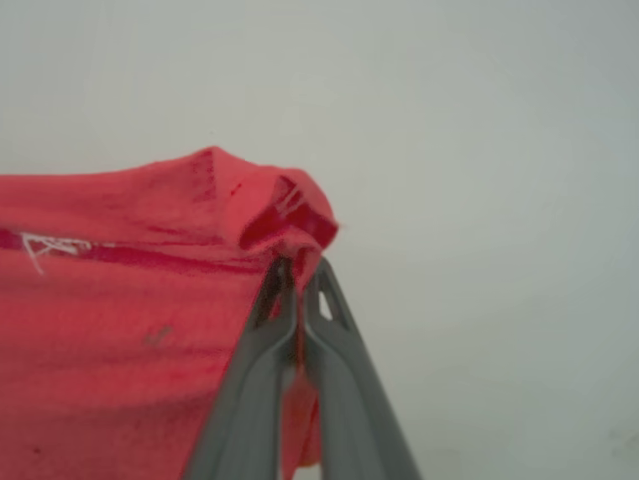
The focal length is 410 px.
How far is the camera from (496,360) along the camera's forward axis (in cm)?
37.8

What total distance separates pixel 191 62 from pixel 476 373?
37.6cm

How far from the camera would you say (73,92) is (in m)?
0.34

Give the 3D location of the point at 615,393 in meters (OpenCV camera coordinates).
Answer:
(0.275, 0.143, 0.385)

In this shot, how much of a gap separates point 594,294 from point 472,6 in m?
0.26

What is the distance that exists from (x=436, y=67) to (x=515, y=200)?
0.12 meters

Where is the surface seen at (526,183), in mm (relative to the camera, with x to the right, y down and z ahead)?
(165, -45, 336)

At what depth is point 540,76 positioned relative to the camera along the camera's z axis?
33.7 cm

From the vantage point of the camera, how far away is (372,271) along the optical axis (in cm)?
35.4

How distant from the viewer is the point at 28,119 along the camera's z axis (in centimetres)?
32.7

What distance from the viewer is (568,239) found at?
1.102 ft

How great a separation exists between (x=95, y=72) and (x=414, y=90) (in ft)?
0.89

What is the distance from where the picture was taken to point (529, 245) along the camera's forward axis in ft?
1.11

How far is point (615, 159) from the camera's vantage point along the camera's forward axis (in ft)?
1.12
